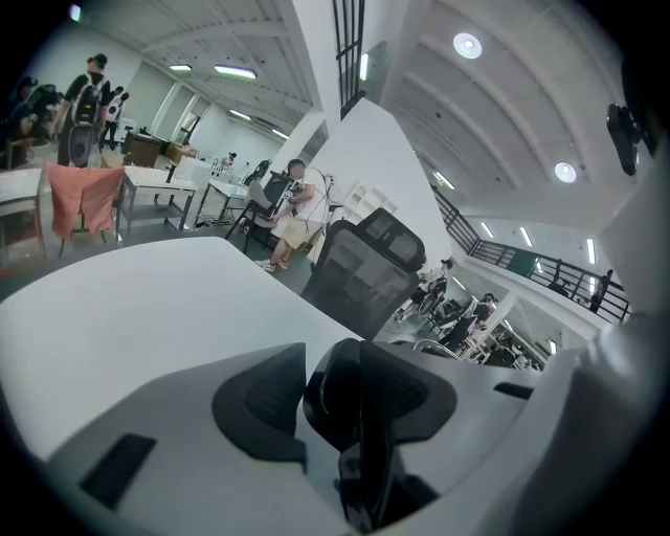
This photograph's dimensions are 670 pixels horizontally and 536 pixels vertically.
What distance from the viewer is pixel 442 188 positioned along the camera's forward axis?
519.6 cm

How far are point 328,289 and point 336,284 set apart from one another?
0.146ft

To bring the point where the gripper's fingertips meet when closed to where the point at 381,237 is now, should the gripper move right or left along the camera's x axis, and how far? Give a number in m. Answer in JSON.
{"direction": "right", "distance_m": 0.213}

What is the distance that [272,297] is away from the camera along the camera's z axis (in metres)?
0.388

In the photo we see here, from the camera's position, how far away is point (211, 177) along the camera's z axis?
11.385ft

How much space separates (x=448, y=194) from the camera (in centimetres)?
522.7

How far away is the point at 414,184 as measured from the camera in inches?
122.58

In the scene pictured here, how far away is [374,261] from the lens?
71.4cm

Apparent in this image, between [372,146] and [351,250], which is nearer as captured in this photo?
[351,250]

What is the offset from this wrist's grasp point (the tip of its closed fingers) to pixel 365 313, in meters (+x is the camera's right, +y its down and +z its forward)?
(0.153, 0.188, 0.628)

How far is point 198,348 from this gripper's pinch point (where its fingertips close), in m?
0.238

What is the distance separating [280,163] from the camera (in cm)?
239.2

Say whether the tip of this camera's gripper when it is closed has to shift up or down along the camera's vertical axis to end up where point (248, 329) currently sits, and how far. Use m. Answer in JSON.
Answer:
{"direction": "down", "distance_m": 0.073}

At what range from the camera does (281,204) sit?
213.0 centimetres

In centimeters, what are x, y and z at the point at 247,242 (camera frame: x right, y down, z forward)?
(-101.5, -25.6, 176.4)

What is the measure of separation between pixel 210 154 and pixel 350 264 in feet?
22.424

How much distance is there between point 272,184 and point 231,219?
965mm

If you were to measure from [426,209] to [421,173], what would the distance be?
852mm

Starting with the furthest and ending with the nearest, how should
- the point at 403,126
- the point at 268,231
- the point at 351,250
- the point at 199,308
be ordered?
the point at 403,126
the point at 268,231
the point at 351,250
the point at 199,308

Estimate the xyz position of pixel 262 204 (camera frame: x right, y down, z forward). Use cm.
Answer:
(-93.8, -79.1, 195.4)

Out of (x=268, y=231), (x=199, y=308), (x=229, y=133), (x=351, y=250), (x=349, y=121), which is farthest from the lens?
(x=229, y=133)

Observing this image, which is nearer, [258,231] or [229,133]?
[258,231]

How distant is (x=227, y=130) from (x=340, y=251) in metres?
6.632

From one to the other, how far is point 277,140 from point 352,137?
2956 millimetres

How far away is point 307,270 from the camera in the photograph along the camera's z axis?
8.461 ft

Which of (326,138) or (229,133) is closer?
(326,138)

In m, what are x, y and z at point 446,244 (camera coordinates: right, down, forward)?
(2.822, -0.478, 3.428)
